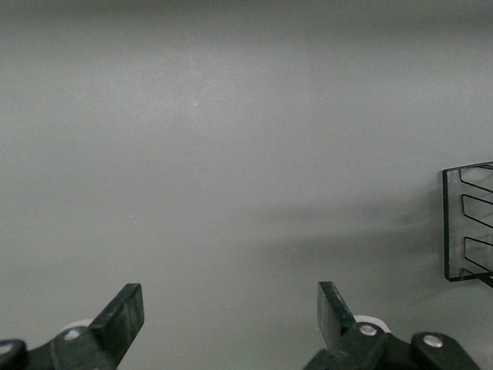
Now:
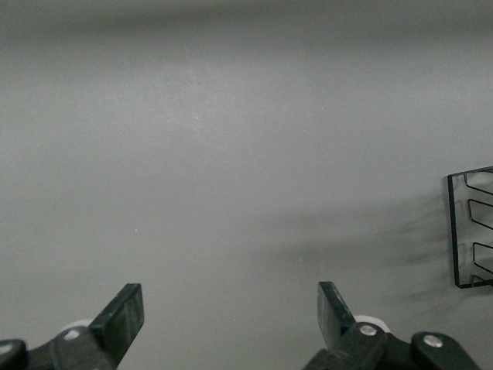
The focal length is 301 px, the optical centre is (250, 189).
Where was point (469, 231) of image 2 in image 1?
[461, 225]
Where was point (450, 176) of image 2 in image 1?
[445, 171]
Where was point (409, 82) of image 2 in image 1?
[409, 75]
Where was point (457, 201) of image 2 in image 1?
[451, 196]
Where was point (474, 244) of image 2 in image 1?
[465, 238]
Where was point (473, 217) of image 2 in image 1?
[465, 212]
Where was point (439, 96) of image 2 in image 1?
[438, 91]
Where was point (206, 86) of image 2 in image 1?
[205, 72]
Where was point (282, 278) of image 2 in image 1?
[276, 267]
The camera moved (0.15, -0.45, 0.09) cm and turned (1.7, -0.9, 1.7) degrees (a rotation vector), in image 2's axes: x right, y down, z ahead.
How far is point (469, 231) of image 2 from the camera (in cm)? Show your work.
In image 1: (461, 225)
Lens distortion: small
Without the rotation = (461, 225) rotated by (-1.7, 0.9, -1.7) degrees = (470, 228)
Shift in y = 228 - 231 = -3 px, too small to triangulate
Depth by eye ≈ 57.1 cm
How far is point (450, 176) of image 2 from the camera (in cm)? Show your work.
In image 1: (445, 171)
Lens distortion: small
Without the rotation = (445, 171) rotated by (-1.7, 0.9, -1.7) degrees = (451, 174)
Shift in y = 174 - 176 = -2 px, too small to triangulate
Depth by eye ≈ 55.8 cm
